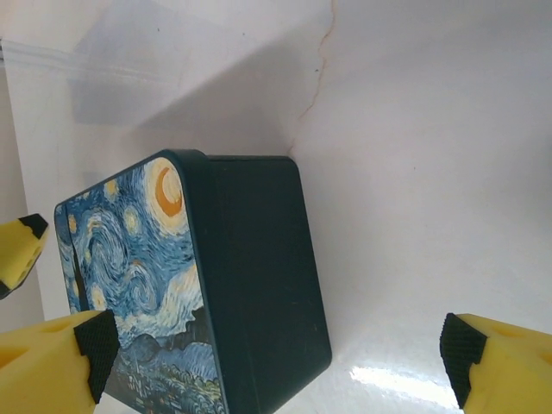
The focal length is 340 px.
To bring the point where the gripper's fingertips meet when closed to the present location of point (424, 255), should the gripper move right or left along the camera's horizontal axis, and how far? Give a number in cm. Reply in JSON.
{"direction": "right", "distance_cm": 6.4}

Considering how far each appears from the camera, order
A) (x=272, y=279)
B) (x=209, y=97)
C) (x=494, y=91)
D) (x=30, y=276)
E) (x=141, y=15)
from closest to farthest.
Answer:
(x=494, y=91), (x=272, y=279), (x=209, y=97), (x=141, y=15), (x=30, y=276)

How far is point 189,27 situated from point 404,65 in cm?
16.2

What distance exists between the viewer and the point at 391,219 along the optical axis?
0.509 ft

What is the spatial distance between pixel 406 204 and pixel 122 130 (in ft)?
0.900

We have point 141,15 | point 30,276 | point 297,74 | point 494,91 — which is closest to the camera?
point 494,91

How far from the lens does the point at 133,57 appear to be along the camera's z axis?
0.291m

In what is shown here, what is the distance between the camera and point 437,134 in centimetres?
13.8

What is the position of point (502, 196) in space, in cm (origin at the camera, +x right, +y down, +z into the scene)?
(8.5, -0.4, 12.6)

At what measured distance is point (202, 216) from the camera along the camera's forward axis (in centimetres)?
13.2

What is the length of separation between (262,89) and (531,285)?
159 millimetres

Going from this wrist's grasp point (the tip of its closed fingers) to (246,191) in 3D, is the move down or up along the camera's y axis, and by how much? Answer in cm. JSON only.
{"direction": "up", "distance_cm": 4.0}

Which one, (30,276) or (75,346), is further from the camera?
(30,276)

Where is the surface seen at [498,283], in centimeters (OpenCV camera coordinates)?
(8.6, 2.9, 13.0)

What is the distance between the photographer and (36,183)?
537 millimetres

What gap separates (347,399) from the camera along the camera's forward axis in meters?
0.183

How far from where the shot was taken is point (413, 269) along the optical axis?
151 millimetres

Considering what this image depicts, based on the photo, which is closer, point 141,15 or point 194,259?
point 194,259

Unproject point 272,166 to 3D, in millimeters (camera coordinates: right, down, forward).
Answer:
(-1, -20, 171)

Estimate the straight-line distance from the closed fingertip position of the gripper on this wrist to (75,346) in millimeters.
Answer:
50

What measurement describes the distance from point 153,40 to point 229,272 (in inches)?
8.67

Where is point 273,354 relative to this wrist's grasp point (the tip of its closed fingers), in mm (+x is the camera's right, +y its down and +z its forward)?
(-2, 32, 56)

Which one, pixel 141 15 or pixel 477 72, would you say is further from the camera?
pixel 141 15

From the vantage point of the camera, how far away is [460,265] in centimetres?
13.8

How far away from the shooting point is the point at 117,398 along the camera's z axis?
0.204m

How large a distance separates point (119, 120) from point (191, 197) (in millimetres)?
236
